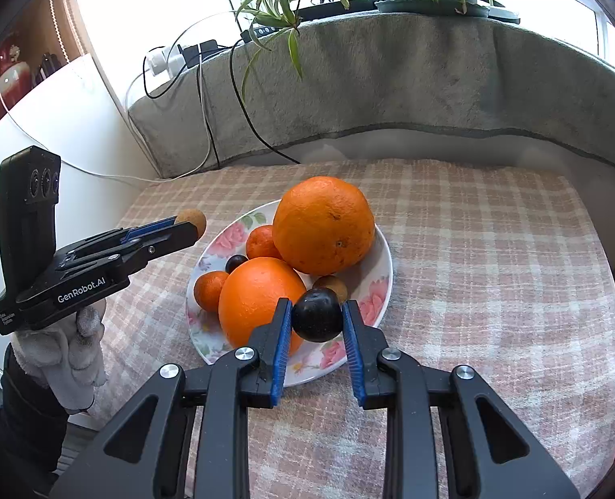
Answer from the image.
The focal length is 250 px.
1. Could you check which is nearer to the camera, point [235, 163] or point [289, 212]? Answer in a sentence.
Pretty sure it's point [289, 212].
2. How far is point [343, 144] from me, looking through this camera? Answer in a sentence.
The depth is 33.8cm.
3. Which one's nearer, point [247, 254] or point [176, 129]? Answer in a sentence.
Point [247, 254] is closer to the camera.
